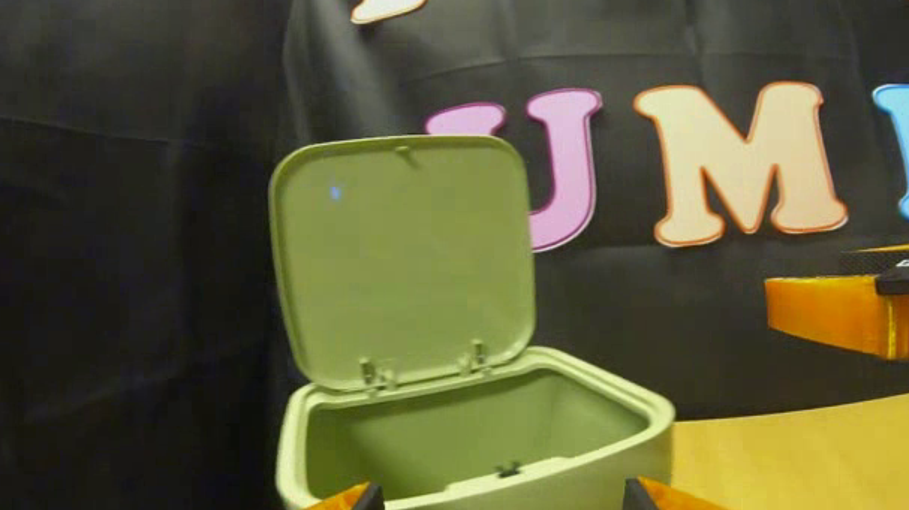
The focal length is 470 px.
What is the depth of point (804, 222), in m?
0.66
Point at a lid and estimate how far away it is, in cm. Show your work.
Location: (400, 208)
Edge pixels: (275, 271), (530, 248)
Apparent span = √((530 - 275)² + (271 - 248)²) = 256 px
Physical span ≈ 19.1 cm
Distance from the camera = focal length · physical span / apparent span = 470 · 19.1 / 256 = 35.1 cm
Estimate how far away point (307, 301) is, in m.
0.31
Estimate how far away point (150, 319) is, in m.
0.54
